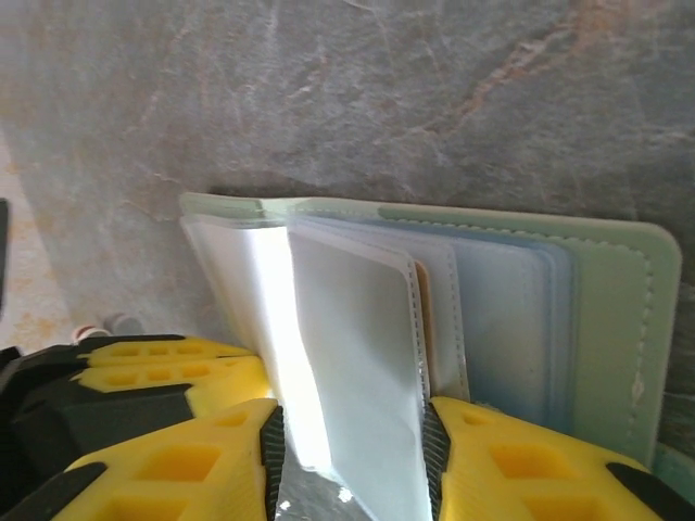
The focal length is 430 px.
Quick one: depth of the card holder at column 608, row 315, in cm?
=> approx. 7.4cm
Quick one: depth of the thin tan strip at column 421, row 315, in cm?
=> approx. 9.7cm
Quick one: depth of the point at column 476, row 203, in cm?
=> approx. 8.6cm
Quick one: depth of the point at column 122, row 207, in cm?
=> approx. 24.3cm
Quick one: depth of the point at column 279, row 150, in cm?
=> approx. 12.5cm
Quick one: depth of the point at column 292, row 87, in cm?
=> approx. 11.2cm
